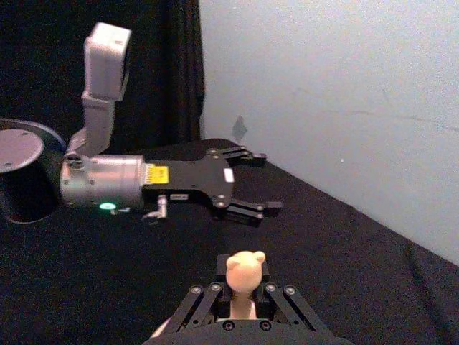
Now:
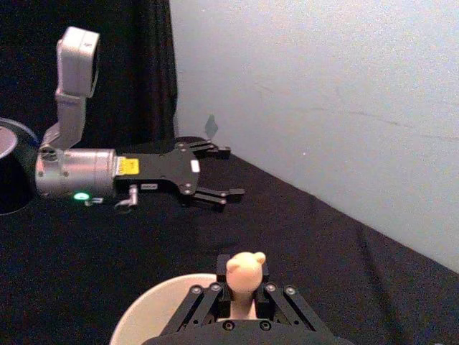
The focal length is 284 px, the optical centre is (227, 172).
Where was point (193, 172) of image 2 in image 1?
[226, 182]
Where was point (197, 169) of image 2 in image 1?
[231, 179]
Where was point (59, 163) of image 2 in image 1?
[85, 171]
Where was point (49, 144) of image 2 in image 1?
[75, 151]
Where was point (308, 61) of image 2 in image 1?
[350, 60]
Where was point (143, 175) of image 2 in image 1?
[172, 184]
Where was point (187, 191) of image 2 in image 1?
[221, 203]
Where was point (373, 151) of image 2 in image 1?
[425, 160]
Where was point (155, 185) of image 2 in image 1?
[186, 196]
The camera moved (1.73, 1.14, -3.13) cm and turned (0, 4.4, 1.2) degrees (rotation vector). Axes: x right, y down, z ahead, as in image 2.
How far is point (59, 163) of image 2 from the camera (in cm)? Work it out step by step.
Same point in image 1: (85, 171)
Lens distortion: small
With the camera's turn undone = (85, 171) rotated by (0, -4.4, -1.2) degrees = (57, 174)
Parallax in y = 174 - 163 = 11 px
Pixels from centre = 174 - 172 = 2 px
Depth = (focal length * move down - pixels from centre * move ahead) / parallax = (284 * 1.14 - 2 * (-3.13)) / 11 = (323.76 - (-6.26)) / 11 = 330.02 / 11 = 30.0 cm
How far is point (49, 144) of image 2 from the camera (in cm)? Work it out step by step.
Same point in image 1: (75, 151)
Lens distortion: small
With the camera's turn undone = (75, 151) rotated by (0, -4.4, -1.2) degrees = (45, 154)
Parallax in y = 154 - 144 = 10 px
Pixels from centre = 154 - 172 = -18 px
Depth = (focal length * move down - pixels from centre * move ahead) / parallax = (284 * 1.14 - (-18) * (-3.13)) / 10 = (323.76 - 56.34) / 10 = 267.42 / 10 = 26.7 cm
